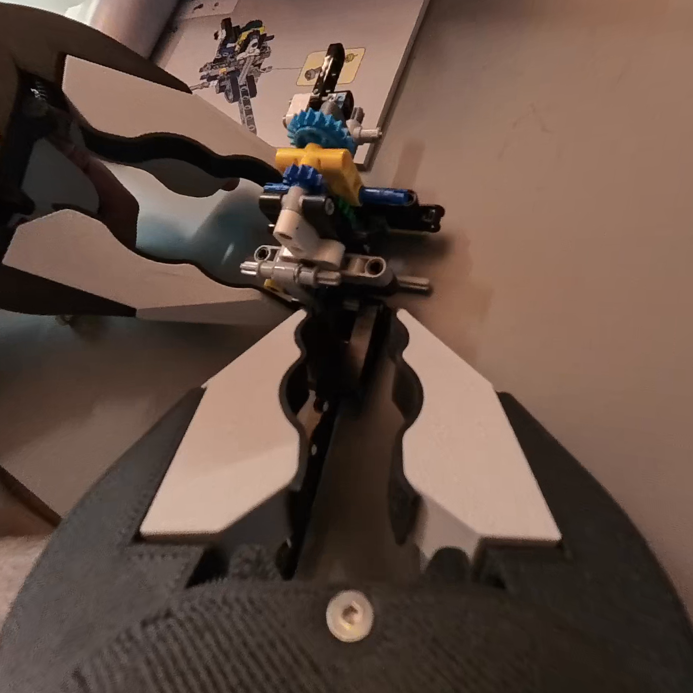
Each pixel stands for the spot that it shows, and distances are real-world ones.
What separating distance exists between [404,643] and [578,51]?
0.710ft

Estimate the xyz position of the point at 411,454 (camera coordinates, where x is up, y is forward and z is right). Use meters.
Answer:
(-0.021, 0.077, 0.013)

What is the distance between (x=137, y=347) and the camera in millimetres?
202

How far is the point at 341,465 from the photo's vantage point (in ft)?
0.486

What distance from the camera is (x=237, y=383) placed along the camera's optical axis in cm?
9.6

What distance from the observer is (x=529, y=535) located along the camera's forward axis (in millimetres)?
63

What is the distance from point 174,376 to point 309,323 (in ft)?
0.328

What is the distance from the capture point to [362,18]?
0.209 m

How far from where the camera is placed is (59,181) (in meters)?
0.158

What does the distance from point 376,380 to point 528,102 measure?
0.439ft

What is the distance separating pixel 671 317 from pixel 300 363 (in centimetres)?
11.9

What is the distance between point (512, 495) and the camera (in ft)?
0.226

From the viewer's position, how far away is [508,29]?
0.178 m

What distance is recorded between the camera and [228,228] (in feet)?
0.670

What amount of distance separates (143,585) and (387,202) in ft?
0.407

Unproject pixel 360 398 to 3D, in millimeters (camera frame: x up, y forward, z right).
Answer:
(-20, 147, 5)

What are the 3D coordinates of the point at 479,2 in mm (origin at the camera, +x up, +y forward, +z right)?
(166, 188, 64)

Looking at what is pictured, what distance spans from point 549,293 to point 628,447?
0.182ft
